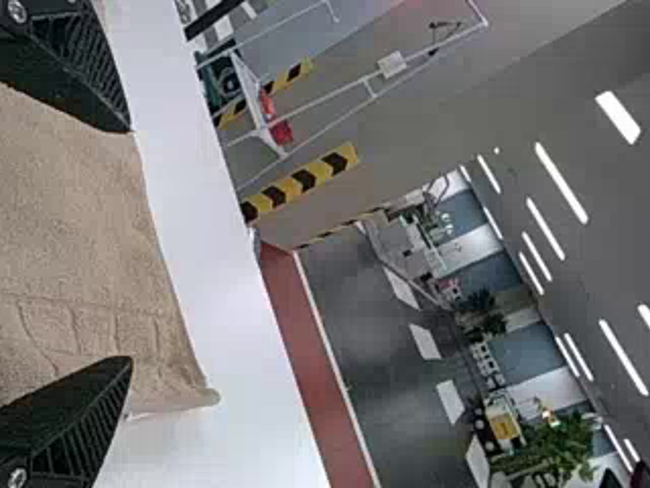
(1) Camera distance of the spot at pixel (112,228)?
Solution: Roughly 1.0 feet
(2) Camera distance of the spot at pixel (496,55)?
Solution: Roughly 6.9 feet
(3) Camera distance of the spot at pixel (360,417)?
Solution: Roughly 9.9 feet
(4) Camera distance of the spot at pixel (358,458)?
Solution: Roughly 8.7 feet
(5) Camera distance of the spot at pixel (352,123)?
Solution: Roughly 7.6 feet
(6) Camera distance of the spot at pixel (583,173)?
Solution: Roughly 17.0 feet
